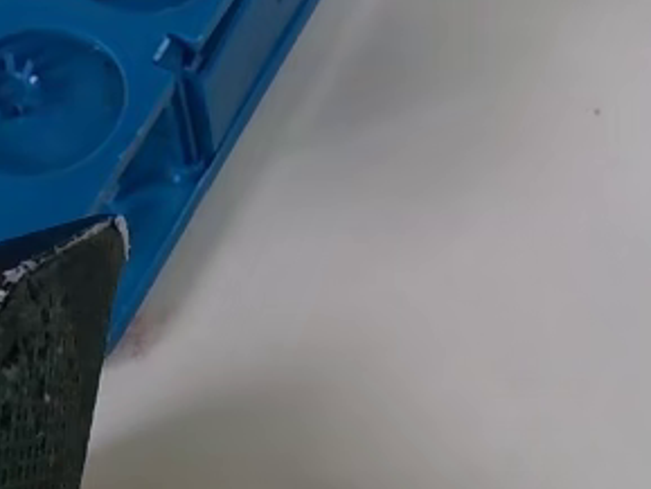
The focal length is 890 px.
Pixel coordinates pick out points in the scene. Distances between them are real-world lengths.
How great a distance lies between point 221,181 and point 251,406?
0.166ft

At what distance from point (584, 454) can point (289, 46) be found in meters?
0.11

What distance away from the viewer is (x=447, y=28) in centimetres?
21.5

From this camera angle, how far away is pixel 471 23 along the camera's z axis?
216 mm

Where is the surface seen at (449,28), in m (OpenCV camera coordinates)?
(0.031, -0.053, 0.215)

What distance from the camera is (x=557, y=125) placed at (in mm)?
205

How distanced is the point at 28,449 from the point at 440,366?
117mm

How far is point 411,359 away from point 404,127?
0.06 meters

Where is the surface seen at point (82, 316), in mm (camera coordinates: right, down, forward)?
(-24, 7, 90)

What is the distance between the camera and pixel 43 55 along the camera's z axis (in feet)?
0.54

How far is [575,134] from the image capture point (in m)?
0.20

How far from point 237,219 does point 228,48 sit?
0.04m

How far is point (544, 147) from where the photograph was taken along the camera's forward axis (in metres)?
0.20

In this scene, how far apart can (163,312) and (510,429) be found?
0.242 ft

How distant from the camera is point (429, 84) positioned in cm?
20.9

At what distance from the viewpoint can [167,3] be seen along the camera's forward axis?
17.4 centimetres

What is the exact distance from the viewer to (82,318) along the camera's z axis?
9.0 cm

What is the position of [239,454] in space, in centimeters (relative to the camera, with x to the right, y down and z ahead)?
(-1.6, 4.0, 17.5)
